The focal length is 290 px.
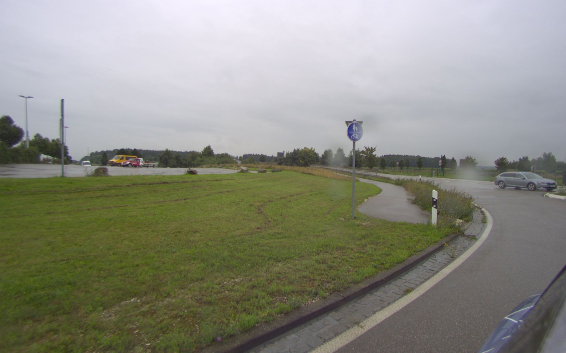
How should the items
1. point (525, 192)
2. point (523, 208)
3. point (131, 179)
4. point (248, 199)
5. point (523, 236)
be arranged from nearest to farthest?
point (523, 236) → point (248, 199) → point (131, 179) → point (523, 208) → point (525, 192)

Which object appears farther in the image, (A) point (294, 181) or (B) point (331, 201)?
(A) point (294, 181)

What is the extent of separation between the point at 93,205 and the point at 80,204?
0.95 ft

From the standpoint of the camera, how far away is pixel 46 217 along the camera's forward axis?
6.36 m

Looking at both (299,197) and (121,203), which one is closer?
(121,203)

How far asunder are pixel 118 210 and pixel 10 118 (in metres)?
46.9

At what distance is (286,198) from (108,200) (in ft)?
21.2

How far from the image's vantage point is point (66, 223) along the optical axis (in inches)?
239

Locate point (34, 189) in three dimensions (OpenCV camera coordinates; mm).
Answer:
(-7066, 456, 8445)

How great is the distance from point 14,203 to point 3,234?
268 centimetres

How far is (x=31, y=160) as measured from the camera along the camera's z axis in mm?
46693

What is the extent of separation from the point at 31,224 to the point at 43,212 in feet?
3.48

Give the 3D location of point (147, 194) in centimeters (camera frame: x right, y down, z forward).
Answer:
(-438, 67, 973)

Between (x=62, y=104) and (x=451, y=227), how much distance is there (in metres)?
13.3

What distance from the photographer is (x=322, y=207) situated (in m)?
11.4

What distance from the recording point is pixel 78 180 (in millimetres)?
10086

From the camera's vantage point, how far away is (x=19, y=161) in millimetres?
41621

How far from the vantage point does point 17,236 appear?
16.7 feet

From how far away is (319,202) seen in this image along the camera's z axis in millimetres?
12438

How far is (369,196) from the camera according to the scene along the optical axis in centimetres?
1543

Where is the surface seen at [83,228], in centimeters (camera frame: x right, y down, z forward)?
(-389, 106, 583)

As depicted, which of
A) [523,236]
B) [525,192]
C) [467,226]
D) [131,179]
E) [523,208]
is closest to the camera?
[523,236]

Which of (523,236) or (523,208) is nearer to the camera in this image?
(523,236)
